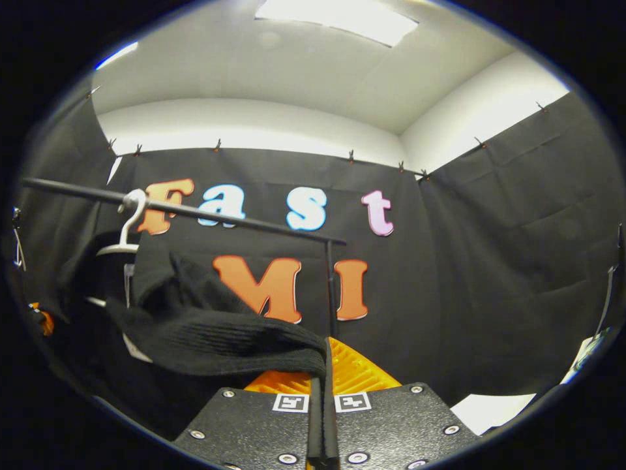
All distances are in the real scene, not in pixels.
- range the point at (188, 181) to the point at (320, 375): 1145 millimetres.
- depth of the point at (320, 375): 80 millimetres.
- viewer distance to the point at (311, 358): 92 millimetres.
